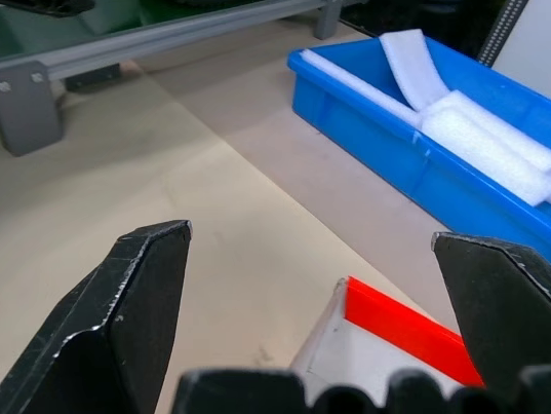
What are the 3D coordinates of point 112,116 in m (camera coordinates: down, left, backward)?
(-0.085, 0.153, -0.386)

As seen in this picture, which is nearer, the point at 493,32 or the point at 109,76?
the point at 109,76

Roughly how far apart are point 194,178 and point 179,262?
25.1 centimetres

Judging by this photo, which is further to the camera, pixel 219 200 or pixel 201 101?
pixel 201 101

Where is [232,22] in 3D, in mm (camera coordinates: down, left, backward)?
(-211, 49, -469)

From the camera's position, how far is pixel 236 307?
0.245 m

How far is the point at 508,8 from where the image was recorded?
0.601 metres

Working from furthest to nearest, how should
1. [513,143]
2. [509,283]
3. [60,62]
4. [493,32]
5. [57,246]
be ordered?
[493,32] > [513,143] > [60,62] > [57,246] > [509,283]

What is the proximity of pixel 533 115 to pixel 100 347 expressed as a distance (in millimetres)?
513

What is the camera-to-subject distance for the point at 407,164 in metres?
0.344

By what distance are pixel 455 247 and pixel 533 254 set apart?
0.020 metres

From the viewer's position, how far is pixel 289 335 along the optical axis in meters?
0.234

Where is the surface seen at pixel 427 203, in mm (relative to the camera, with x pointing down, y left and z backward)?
(-3, -130, -343)

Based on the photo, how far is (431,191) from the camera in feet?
1.099

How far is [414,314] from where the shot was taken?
23.0cm

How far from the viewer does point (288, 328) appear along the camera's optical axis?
237mm

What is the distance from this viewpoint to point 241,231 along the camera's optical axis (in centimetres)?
29.8

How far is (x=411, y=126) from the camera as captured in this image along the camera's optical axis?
0.330 m

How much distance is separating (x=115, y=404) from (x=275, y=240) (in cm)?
23.4

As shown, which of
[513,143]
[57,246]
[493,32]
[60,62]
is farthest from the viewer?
[493,32]

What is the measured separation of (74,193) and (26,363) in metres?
0.271

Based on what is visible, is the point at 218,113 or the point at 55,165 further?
the point at 218,113

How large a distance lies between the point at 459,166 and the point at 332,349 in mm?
172
